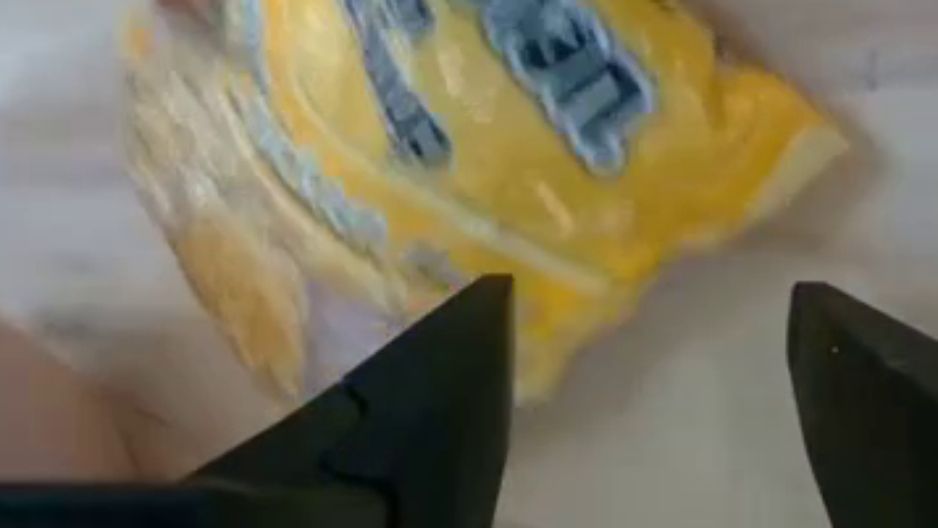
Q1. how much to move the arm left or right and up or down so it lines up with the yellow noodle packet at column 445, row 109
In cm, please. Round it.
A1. Move 3 cm left and 2 cm up.

